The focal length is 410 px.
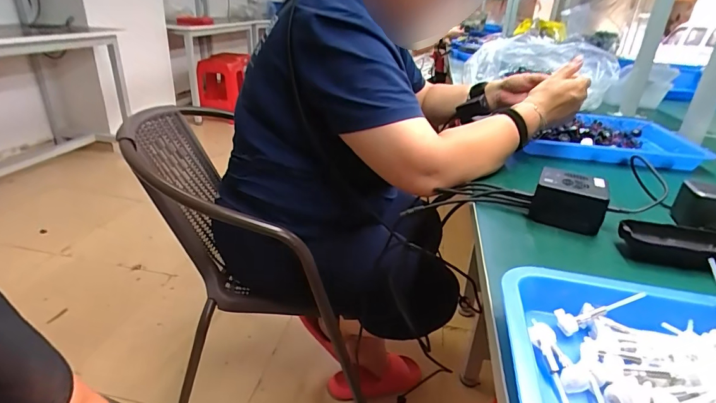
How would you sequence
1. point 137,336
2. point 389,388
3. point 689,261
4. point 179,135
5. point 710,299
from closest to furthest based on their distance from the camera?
point 710,299 < point 689,261 < point 179,135 < point 389,388 < point 137,336

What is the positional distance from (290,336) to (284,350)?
4.6 centimetres

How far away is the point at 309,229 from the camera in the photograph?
79.6cm

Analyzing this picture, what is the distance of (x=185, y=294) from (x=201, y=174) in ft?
2.253

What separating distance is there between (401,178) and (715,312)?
433 mm

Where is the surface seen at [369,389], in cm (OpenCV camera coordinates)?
(3.1, 52.1, 113.5)

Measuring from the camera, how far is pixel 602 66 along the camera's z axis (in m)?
1.027

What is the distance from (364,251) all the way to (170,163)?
1.642ft

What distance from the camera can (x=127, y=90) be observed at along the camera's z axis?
2.324 meters

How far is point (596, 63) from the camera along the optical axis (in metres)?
1.026

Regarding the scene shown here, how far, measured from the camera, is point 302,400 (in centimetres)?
112.5

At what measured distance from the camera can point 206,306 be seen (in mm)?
883

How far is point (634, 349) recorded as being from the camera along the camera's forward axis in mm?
280

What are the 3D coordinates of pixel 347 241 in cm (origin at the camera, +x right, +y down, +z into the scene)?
(-2.1, 7.9, 81.1)

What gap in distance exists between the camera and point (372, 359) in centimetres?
108.5

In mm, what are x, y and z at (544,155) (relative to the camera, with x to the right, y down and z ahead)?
(337, -84, 739)

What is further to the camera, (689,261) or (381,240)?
(381,240)

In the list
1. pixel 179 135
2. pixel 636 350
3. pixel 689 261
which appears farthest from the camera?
pixel 179 135

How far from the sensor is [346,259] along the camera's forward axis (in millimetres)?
846

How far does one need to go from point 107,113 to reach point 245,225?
228.5cm

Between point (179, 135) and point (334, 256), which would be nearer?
point (334, 256)

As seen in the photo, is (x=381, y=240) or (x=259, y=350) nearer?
(x=381, y=240)

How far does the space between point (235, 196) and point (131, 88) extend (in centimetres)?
192.2
